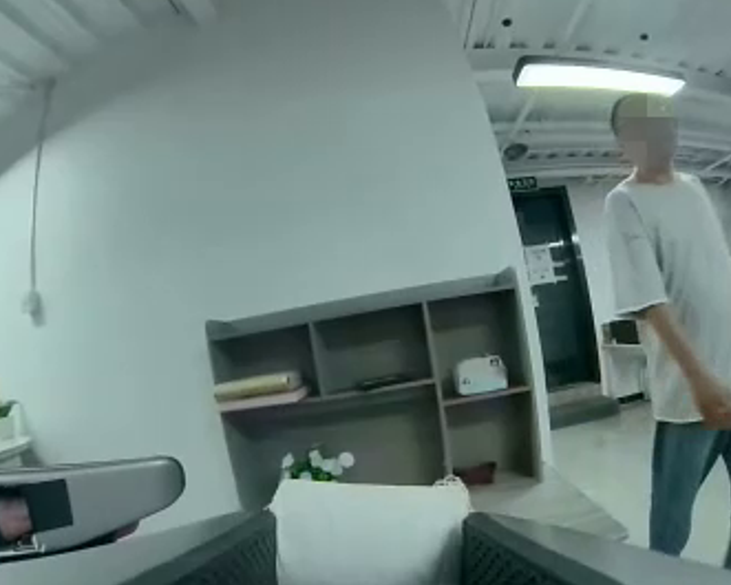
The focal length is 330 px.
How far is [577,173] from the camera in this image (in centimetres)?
330.9

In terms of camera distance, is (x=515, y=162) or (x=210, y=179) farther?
(x=515, y=162)

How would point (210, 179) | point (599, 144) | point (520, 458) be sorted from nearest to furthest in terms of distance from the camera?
point (520, 458), point (210, 179), point (599, 144)

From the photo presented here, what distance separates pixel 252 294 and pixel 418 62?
0.976 m

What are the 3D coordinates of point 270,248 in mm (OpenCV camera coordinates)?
(-291, -140, 1018)

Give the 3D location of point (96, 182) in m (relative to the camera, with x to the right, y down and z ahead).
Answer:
(-1.078, -0.483, 1.143)

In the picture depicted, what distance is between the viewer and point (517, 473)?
807mm

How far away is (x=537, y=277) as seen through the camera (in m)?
3.543

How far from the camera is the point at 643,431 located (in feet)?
7.184

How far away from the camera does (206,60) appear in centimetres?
117.6

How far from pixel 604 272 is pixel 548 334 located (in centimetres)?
97.1

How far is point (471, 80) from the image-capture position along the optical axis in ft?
3.487

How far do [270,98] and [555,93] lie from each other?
224.8 cm

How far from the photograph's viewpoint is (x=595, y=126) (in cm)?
249.8

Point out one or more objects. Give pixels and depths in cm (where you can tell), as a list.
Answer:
- small flower pot (319,466): 81.1 cm
- white shirt (690,325)

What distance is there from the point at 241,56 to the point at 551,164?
10.709 ft

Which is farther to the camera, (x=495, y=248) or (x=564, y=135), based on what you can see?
(x=564, y=135)

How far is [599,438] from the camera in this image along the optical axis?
7.695 ft
